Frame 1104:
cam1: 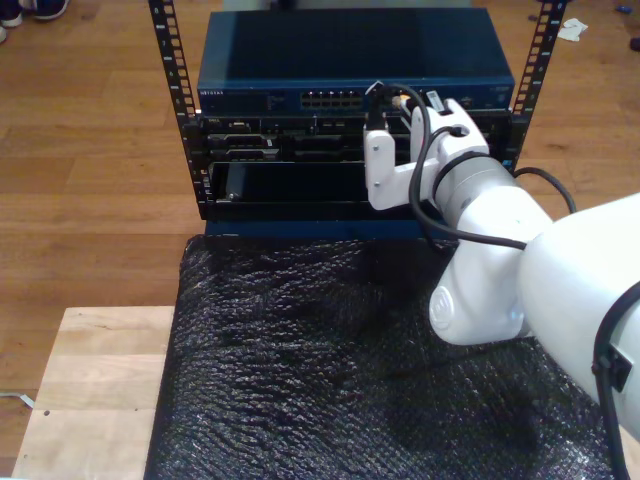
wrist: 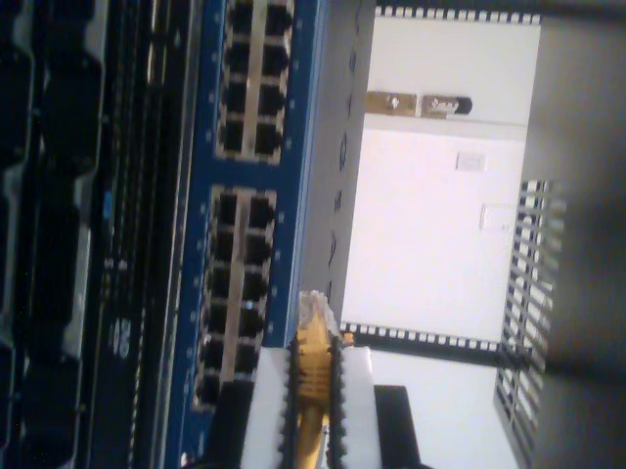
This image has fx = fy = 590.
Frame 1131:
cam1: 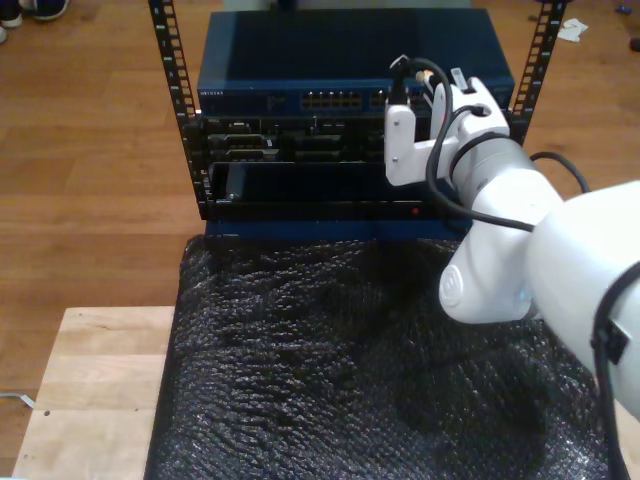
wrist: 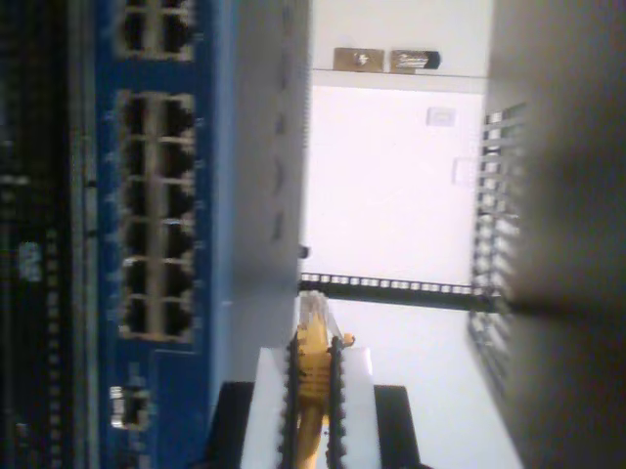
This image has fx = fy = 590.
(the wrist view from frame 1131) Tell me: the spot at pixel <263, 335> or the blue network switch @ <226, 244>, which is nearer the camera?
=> The blue network switch @ <226, 244>.
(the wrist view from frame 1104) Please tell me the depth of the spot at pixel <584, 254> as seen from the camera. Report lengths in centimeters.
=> About 38.7 cm.
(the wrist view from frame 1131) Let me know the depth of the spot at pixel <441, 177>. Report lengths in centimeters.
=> About 369.7 cm.
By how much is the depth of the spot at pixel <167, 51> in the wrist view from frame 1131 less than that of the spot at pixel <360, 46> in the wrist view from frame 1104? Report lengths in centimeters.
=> 15.8 cm.
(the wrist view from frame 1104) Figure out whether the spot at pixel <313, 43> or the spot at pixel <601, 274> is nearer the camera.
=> The spot at pixel <313, 43>.
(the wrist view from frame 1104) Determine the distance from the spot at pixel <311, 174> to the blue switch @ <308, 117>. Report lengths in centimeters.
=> About 2.5 cm.
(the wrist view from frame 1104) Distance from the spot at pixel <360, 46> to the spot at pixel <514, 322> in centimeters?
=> About 33.8 cm.
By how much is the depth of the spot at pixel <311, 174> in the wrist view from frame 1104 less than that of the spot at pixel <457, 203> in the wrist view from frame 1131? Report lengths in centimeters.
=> 344.8 cm.
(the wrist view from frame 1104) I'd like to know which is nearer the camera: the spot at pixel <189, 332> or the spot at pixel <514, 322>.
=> The spot at pixel <189, 332>.
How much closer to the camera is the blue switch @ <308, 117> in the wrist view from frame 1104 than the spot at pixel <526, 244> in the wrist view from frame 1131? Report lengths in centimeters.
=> 17.3 cm.
